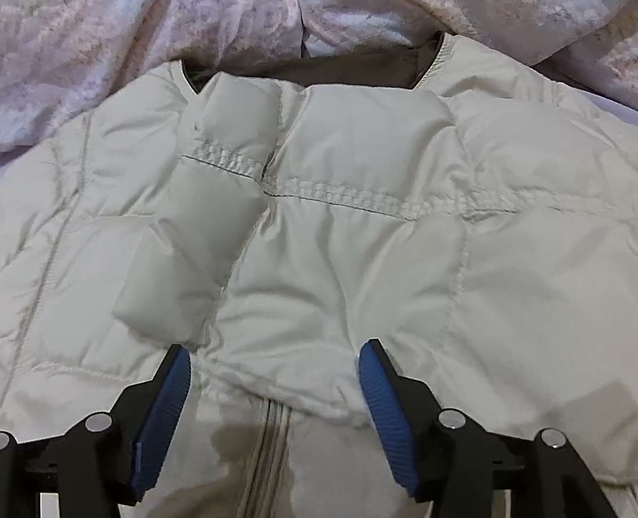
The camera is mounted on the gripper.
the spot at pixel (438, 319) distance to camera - 121 mm
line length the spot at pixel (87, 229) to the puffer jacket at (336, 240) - 139 mm
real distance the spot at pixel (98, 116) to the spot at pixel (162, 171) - 111 mm
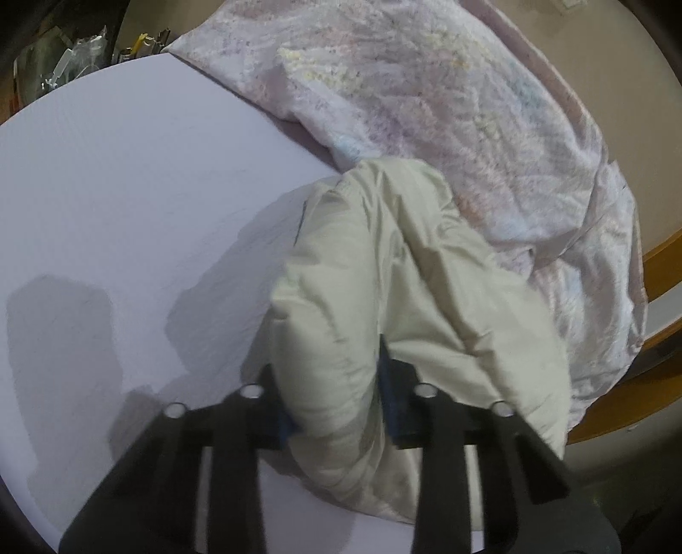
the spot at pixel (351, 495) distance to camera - 97 mm
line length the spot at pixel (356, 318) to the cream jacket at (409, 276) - 65 mm
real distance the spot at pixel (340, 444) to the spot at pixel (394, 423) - 25 mm
